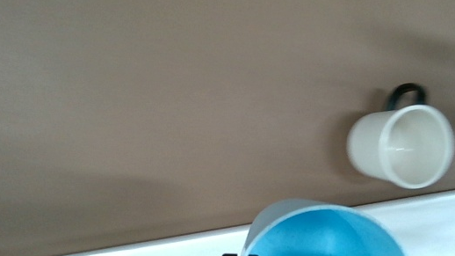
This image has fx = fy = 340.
(1) Which edge should a side-to-side scan start from, right or left, if the blue cup is meant to come ahead of the white mug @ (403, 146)?
Solution: left
(2) Should the camera swing right or left to bring the blue cup toward the centre of the view?
Solution: right
(3) If rows were numbered upward starting from the bottom edge, which of the white mug or the blue cup would be in a higher-numbered row?
Solution: the white mug
